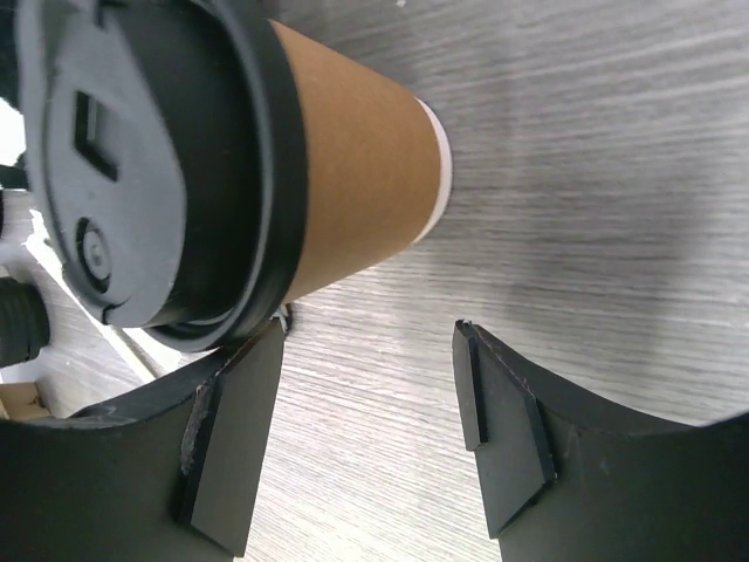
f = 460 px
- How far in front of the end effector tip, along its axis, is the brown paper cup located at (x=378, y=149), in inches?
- 0.7 inches
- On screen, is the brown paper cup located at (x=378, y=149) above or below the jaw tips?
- Above
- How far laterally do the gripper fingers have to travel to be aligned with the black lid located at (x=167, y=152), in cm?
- Left: 3.2 centimeters
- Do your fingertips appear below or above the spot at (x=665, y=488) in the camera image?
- Above
